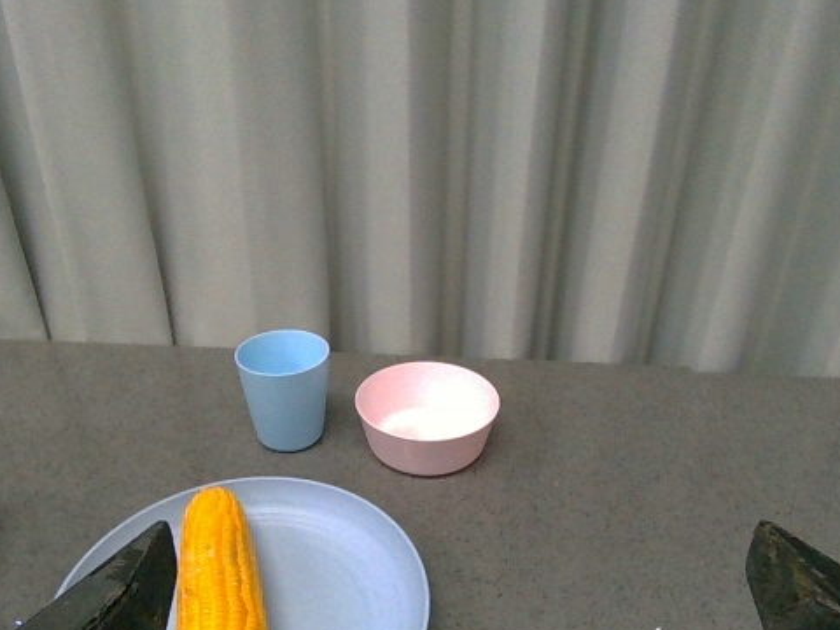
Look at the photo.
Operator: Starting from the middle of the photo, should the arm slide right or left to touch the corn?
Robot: left
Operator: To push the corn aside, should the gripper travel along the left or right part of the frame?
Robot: left
